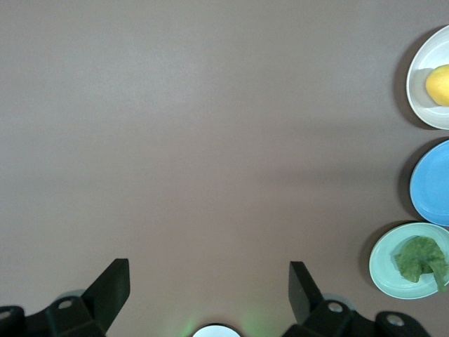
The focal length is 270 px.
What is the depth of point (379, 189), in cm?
59.9
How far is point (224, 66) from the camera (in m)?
0.549
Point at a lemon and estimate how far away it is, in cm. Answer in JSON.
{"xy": [437, 82], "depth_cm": 49.3}
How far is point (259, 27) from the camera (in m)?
0.528
